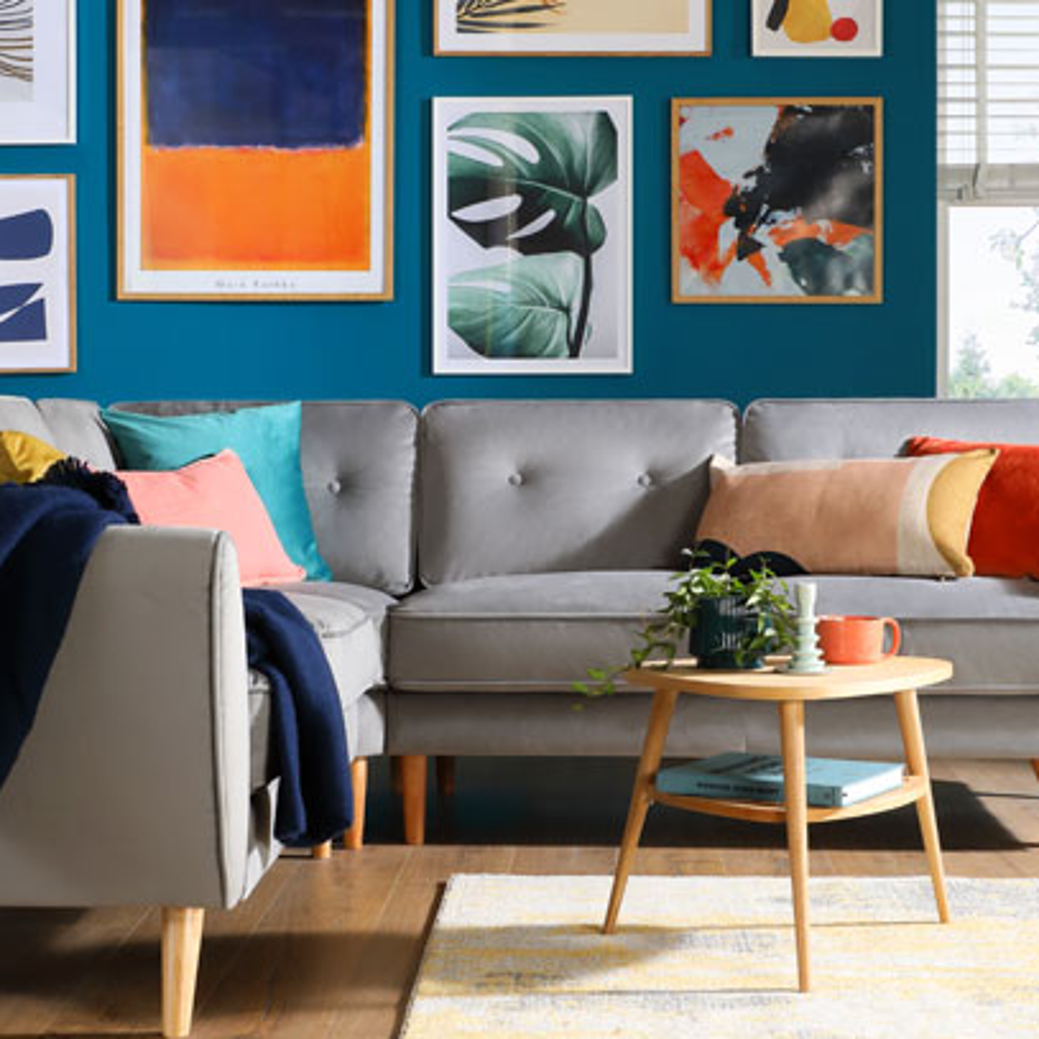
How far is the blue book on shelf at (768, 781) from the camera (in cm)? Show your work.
Endpoints: (658, 773), (899, 787)
Actual size ~ 35.0 cm
Size in pixels = sqrt((899 - 658)**2 + (787 - 773)**2) = 241 px
Focal length ~ 1660 px
Distance from the camera = focal length * actual size / size in pixels = 1660 * 35.0 / 241 = 241.1 cm
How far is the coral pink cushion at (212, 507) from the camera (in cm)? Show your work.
Endpoints: (118, 473), (304, 579)
Actual size ~ 42.9 cm
Size in pixels = sqrt((304 - 118)**2 + (579 - 473)**2) = 214 px
Distance from the camera = focal length * actual size / size in pixels = 1660 * 42.9 / 214 = 332.8 cm
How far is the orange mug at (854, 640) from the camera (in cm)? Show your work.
Endpoints: (818, 640), (902, 640)
Actual size ~ 12.5 cm
Size in pixels = 902 - 818 = 84 px
Distance from the camera = focal length * actual size / size in pixels = 1660 * 12.5 / 84 = 247.0 cm
